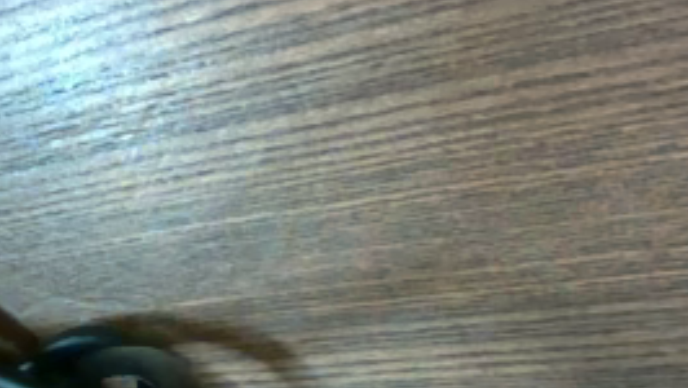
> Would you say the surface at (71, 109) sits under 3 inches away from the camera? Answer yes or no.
No.
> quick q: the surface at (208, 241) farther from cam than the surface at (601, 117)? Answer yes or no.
Yes.
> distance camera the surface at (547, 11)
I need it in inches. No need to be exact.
5 inches.
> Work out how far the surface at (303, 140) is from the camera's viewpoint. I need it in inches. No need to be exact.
6 inches.
